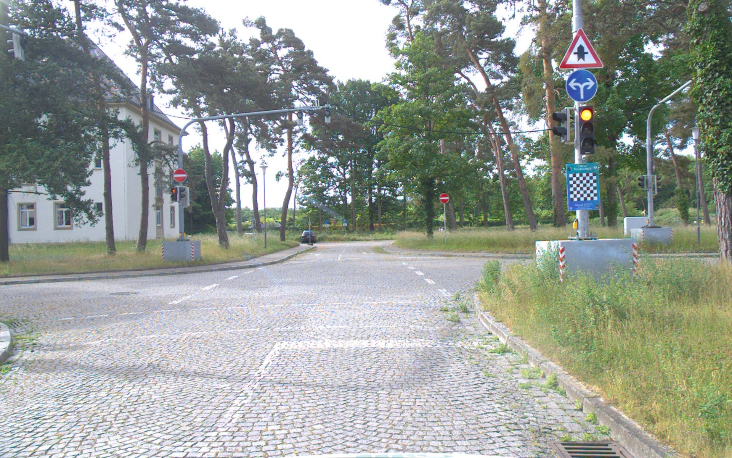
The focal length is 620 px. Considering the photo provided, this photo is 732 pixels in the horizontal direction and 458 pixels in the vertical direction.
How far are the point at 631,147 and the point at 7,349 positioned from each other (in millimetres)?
40918

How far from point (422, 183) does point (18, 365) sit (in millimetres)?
35661

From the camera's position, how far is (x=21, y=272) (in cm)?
2374

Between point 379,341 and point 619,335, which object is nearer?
point 619,335

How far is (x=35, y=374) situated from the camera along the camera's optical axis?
7377 millimetres

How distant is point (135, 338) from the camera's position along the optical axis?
9.40 metres

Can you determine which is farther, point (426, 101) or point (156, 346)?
point (426, 101)

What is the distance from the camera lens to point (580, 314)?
760 cm

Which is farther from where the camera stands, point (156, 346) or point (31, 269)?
point (31, 269)

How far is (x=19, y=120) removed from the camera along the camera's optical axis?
24.2 meters

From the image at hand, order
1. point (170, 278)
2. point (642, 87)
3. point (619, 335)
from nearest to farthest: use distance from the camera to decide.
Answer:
point (619, 335)
point (170, 278)
point (642, 87)

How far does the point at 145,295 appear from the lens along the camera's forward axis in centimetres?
1580

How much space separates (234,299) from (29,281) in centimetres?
1183

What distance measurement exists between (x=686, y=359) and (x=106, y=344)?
7.85m

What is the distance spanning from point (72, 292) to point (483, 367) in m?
14.0

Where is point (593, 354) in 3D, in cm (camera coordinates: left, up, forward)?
(-218, -121, 607)

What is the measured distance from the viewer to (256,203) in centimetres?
6398

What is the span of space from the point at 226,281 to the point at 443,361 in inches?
499

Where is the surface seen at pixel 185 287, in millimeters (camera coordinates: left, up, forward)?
(5203, -1671, 17187)

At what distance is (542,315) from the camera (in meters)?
8.50

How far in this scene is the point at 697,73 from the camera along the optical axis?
41.6 ft

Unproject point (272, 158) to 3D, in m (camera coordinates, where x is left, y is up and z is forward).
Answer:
(10.18, 6.46, 62.95)

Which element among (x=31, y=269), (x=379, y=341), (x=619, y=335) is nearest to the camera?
(x=619, y=335)
